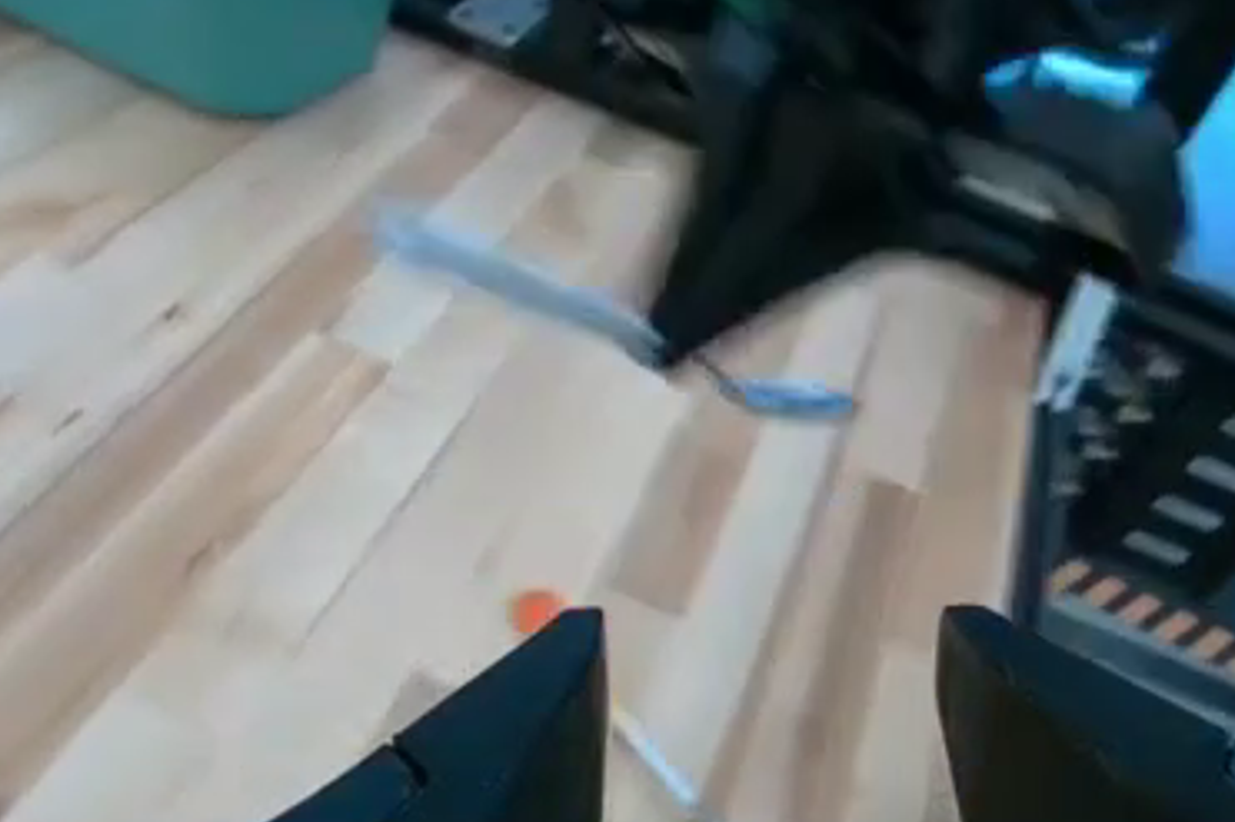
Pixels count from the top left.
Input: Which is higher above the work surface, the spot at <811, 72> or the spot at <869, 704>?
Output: The spot at <811, 72>.
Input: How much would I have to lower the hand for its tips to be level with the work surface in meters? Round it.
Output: Approx. 0.29 m.
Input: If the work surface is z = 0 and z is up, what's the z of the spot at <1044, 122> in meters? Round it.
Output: Approx. 0.29 m.
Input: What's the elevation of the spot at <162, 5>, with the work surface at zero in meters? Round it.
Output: Approx. 0.06 m.
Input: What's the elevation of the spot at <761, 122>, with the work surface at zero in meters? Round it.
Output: Approx. 0.25 m.
